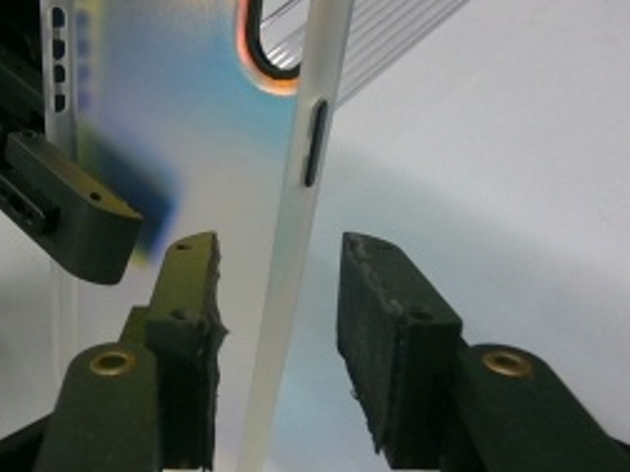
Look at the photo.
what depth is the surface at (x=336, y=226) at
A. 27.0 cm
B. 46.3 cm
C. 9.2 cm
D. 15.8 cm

A.

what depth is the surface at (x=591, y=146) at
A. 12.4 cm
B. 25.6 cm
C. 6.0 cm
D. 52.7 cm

B.

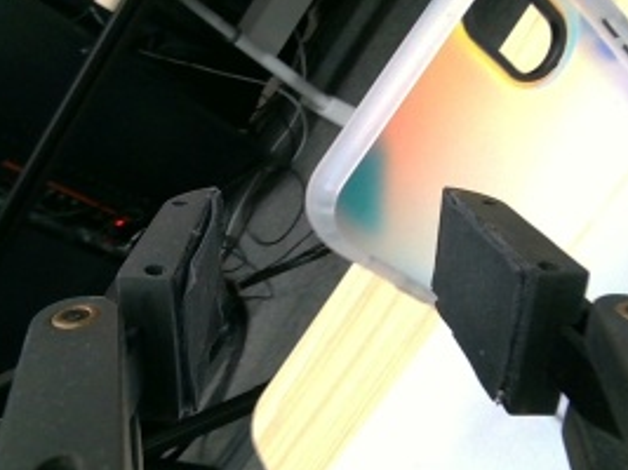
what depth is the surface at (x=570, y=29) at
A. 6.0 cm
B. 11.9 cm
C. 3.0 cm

B.

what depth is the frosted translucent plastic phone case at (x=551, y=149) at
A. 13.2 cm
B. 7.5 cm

A.

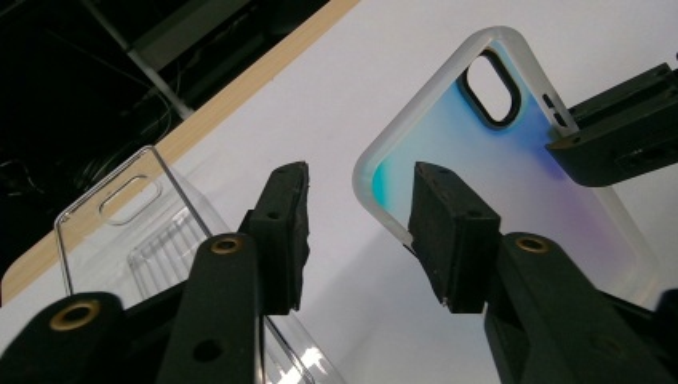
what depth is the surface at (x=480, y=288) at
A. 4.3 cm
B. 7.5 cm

B.

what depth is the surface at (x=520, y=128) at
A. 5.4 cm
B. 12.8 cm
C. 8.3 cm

B.

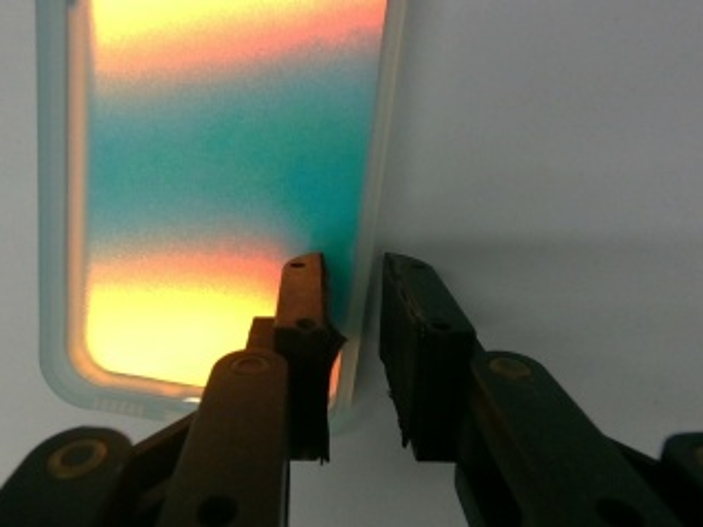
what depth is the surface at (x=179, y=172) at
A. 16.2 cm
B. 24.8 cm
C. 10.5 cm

C.

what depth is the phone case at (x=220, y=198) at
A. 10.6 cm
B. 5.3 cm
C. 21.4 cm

A.

